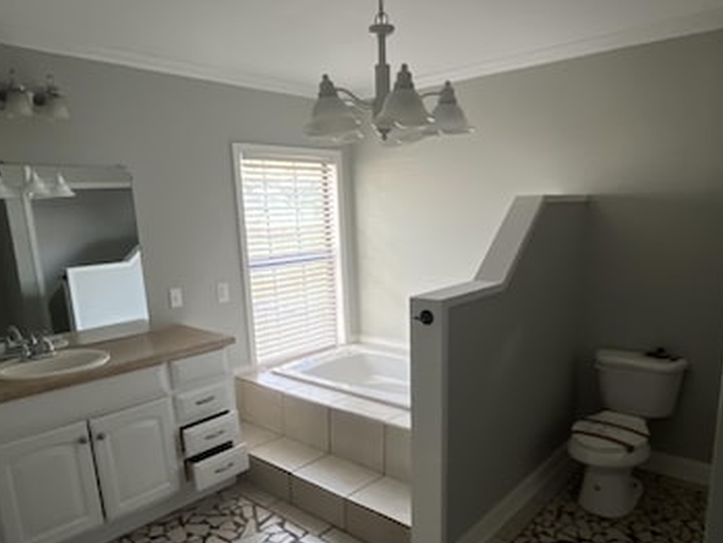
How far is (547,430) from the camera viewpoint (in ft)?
8.78

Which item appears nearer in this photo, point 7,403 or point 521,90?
point 7,403

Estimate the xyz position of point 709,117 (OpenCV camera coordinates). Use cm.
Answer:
(166, -71, 245)

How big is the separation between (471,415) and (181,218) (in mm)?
2027

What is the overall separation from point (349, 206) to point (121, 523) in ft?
8.33

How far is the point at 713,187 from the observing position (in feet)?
8.03

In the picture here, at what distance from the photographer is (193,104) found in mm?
3113

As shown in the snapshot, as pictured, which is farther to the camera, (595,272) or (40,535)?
(595,272)

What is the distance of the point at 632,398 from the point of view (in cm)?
259

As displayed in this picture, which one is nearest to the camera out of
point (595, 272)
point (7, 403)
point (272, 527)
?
point (7, 403)

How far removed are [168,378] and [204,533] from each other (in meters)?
0.77

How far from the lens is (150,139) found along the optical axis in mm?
2952

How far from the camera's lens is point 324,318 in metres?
3.95

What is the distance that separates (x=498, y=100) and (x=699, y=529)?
8.28 ft

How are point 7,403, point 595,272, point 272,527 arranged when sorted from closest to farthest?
point 7,403 < point 272,527 < point 595,272

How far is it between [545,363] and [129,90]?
2606 mm

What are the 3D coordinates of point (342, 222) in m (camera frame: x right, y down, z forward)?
(-0.12, -0.33, 3.94)

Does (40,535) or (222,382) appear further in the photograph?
(222,382)

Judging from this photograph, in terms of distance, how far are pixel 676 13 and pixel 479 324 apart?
5.62ft

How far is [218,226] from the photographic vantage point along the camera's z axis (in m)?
3.26

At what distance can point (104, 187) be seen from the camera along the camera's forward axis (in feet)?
9.14

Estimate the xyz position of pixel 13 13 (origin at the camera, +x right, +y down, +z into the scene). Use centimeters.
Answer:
(-140, -102, 227)

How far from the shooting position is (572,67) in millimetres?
2853
